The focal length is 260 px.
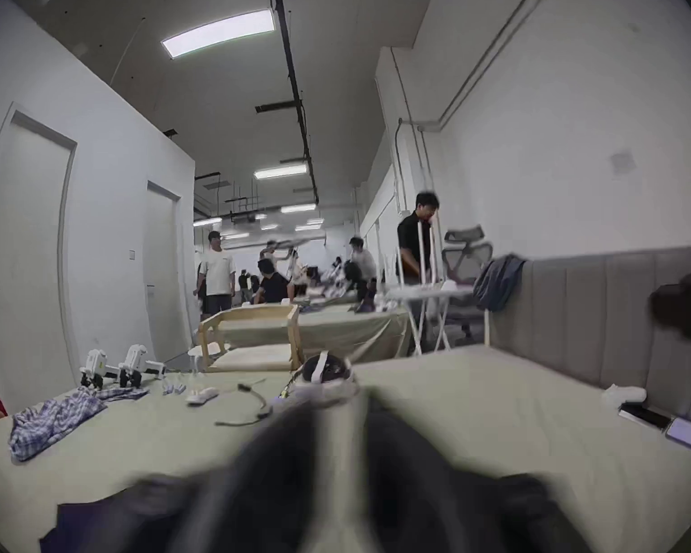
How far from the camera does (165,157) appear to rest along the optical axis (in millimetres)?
2758

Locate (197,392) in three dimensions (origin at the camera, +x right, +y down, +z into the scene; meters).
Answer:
(-0.501, 0.391, 0.715)

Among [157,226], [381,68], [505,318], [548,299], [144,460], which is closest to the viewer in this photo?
[144,460]

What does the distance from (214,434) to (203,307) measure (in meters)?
3.549

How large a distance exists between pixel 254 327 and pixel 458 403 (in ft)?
5.850

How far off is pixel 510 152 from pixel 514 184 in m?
0.364

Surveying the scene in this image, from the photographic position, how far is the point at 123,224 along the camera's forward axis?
200.4 centimetres

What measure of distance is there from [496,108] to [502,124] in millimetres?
220

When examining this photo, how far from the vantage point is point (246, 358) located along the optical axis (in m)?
1.340

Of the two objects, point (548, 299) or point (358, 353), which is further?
point (358, 353)

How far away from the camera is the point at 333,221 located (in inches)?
296.61

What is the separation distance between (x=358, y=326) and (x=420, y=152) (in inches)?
124.70

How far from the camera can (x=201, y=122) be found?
190.03 inches

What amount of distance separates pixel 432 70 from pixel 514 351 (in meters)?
4.502

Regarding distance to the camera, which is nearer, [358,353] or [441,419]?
[441,419]

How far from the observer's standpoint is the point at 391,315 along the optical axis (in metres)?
2.142

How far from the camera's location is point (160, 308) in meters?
2.713

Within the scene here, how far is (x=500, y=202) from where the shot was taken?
8.412ft

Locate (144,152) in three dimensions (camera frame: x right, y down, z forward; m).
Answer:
(-2.432, -1.536, 2.255)

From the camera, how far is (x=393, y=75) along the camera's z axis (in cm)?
378.9

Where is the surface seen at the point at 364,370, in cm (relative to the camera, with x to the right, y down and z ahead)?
(7.8, 37.2, 96.9)

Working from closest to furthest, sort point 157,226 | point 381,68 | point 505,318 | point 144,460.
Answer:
point 144,460
point 505,318
point 157,226
point 381,68
